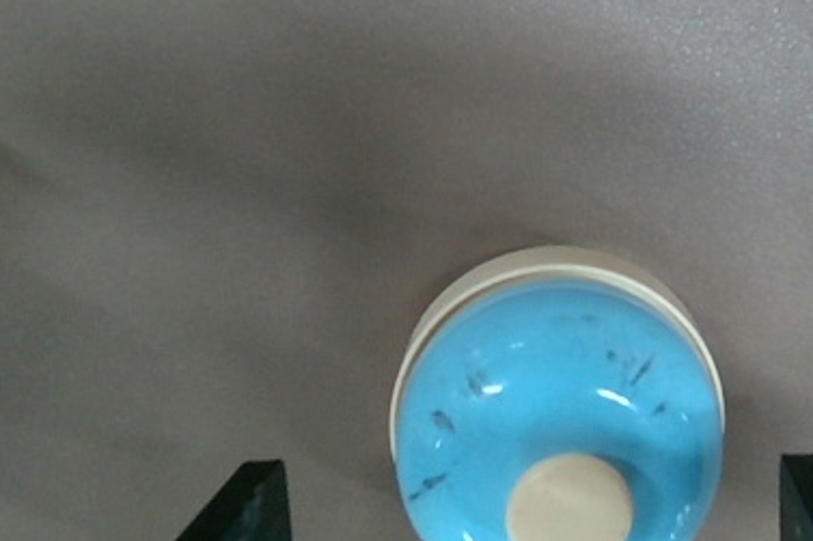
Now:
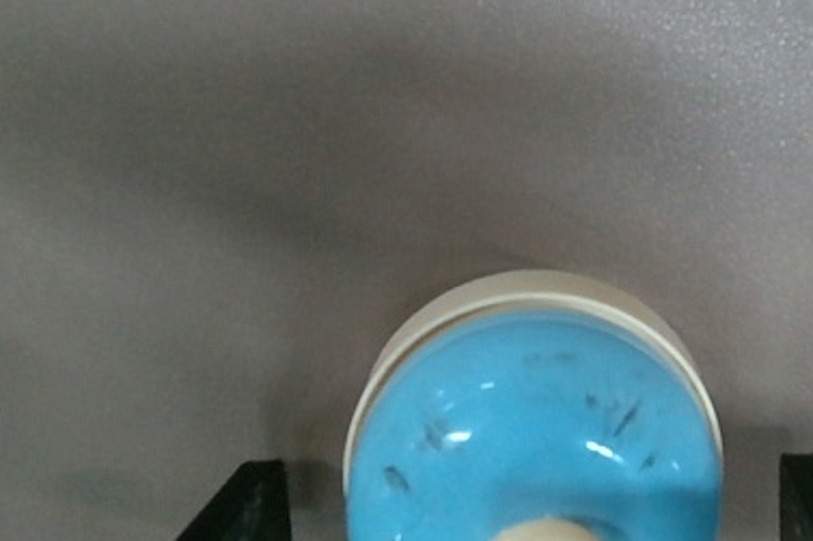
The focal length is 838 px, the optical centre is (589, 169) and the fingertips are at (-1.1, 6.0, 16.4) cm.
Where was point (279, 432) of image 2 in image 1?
[328, 390]
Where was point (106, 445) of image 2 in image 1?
[173, 399]
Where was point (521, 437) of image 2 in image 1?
[550, 386]
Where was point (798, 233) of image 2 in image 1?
[792, 215]
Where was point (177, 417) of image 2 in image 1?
[239, 374]
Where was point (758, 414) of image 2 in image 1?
[754, 376]
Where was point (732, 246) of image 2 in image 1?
[733, 226]
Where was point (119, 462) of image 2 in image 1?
[184, 414]
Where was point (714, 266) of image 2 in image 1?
[717, 243]
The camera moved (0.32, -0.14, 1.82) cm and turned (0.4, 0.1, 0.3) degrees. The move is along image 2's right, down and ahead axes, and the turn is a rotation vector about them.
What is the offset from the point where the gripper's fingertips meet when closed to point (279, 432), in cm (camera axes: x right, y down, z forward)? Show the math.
Same point in image 1: (328, 390)
Lens distortion: small
Without the rotation = (328, 390) rotated by (-0.4, -0.1, -0.3) degrees = (327, 398)
Parallax in x = 327 − 279 = 48 px
Pixels from centre = 327 − 589 = -262 px
Depth = (focal length × move right − pixels from centre × move ahead) ÷ parallax = (838 × 0.32 − (-262) × 1.82) ÷ 48 = (268.16 − (-476.84)) ÷ 48 = 745 ÷ 48 = 15.5 cm
Right of the camera = (x − centre x) × depth ÷ focal length = (279 − 589) × 15.5 ÷ 838 = -5.7 cm
Down from the camera = (y − centre y) × depth ÷ focal length = (432 − 169) × 15.5 ÷ 838 = 4.9 cm
Offset = (right, down, depth) − fingertips = (-5.7, 4.9, 15.5) − (-1.1, 6.0, 16.4) = (-4.6, -1.1, -0.9) cm
Would the fingertips close on that exact spot? maybe
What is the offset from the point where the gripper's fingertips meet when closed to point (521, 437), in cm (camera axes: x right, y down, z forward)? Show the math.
Same point in image 1: (550, 386)
Lens distortion: small
Without the rotation = (550, 386) rotated by (-0.4, -0.1, -0.3) degrees = (550, 392)
Parallax in y = 392 − 437 = -45 px
Pixels from centre = 392 − 169 = 223 px
Depth = (focal length × move down − pixels from centre × move ahead) ÷ parallax = (838 × (-0.14) − 223 × 1.82) ÷ (-45) = (-117.32 − 405.86) ÷ (-45) = -523.18 ÷ (-45) = 11.6 cm
Right of the camera = (x − centre x) × depth ÷ focal length = (521 − 589) × 11.6 ÷ 838 = -0.9 cm
Down from the camera = (y − centre y) × depth ÷ focal length = (437 − 169) × 11.6 ÷ 838 = 3.7 cm
Offset = (right, down, depth) − fingertips = (-0.9, 3.7, 11.6) − (-1.1, 6.0, 16.4) = (0.2, -2.3, -4.8) cm
Would the fingertips close on that exact spot? no
